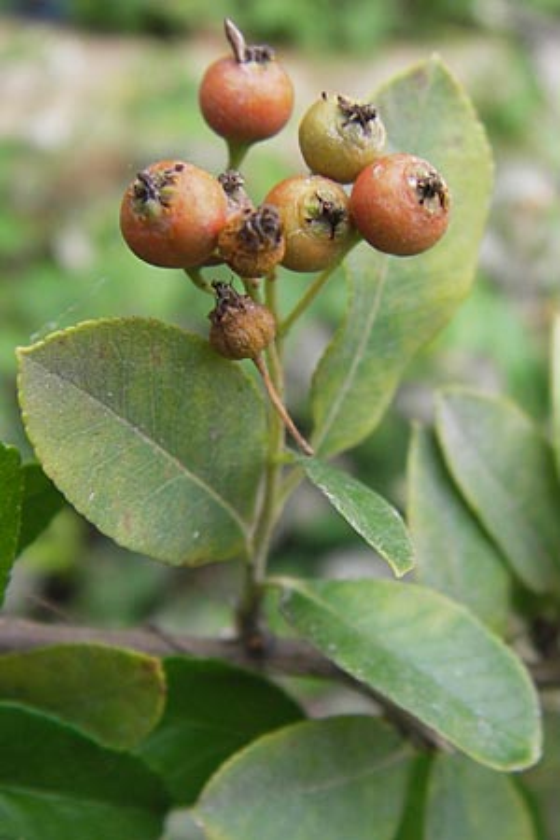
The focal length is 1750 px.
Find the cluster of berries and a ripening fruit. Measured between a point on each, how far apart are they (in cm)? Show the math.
Cluster of berries: at (294, 206), depth ≈ 16.7 cm
Ripening fruit: at (245, 92), depth ≈ 18.1 cm
Offset in the image plane ≈ 1.4 cm
Depth offset = 18.1 - 16.7 = 1.4 cm
Distance = √(offset in the image plane² + depth offset²) = √(1.4² + 1.4²) = 2.0 cm
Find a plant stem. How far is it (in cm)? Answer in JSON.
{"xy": [282, 407], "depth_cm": 17.4}
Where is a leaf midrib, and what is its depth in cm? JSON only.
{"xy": [394, 656], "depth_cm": 18.8}
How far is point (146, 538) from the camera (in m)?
0.176
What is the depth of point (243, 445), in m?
0.182
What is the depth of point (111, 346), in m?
0.166
